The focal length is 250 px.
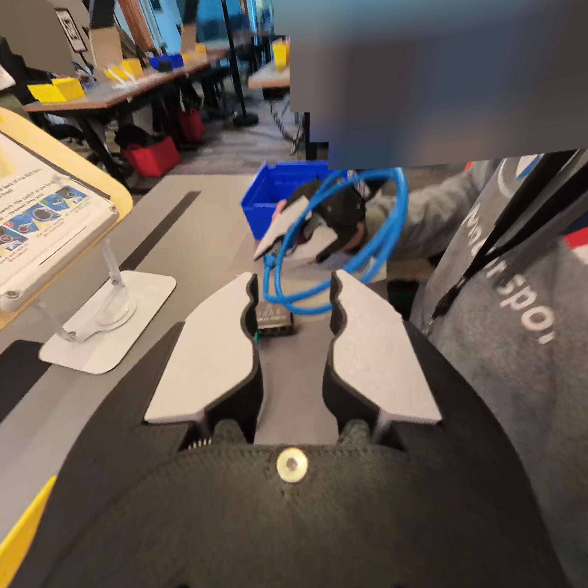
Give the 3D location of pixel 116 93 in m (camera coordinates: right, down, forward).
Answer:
(-1.365, -1.545, 1.901)

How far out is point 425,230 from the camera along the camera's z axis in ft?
1.391

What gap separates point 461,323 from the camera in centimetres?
29.9

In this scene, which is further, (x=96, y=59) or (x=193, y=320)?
(x=96, y=59)

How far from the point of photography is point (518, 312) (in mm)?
243

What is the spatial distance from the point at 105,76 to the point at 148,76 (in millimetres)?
364

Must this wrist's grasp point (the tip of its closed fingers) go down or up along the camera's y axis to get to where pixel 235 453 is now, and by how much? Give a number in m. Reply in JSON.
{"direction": "down", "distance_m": 0.043}

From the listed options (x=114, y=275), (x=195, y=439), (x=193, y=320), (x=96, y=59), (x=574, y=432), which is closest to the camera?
(x=195, y=439)

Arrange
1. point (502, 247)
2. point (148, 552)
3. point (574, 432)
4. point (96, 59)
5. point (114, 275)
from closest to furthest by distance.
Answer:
point (148, 552) < point (574, 432) < point (502, 247) < point (114, 275) < point (96, 59)

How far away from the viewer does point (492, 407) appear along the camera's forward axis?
0.250m

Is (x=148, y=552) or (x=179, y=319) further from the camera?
(x=179, y=319)

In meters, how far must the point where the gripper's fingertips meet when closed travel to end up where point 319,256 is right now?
0.164

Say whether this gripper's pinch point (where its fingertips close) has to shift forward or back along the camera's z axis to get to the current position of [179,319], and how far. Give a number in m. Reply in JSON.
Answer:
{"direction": "forward", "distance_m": 0.334}

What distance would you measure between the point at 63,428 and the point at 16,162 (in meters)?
0.399

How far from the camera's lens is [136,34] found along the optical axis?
3285mm

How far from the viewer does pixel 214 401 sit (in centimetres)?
6.4

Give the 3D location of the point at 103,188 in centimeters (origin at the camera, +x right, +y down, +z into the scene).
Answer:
(-33.8, -18.8, 43.7)

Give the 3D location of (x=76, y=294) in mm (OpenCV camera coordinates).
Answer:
(-480, 1, 543)

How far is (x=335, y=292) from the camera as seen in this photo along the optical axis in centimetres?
11.3

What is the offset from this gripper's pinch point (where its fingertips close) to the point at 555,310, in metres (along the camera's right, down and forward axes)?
(0.222, 0.024, 0.067)

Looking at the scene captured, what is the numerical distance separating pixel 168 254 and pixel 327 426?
0.527m

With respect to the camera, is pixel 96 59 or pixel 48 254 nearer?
pixel 48 254

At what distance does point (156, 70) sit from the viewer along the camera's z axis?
2587 mm

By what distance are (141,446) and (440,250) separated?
50.8 cm

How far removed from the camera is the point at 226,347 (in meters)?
0.081

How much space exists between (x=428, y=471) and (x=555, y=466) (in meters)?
0.258

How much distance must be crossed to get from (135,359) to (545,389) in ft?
1.759
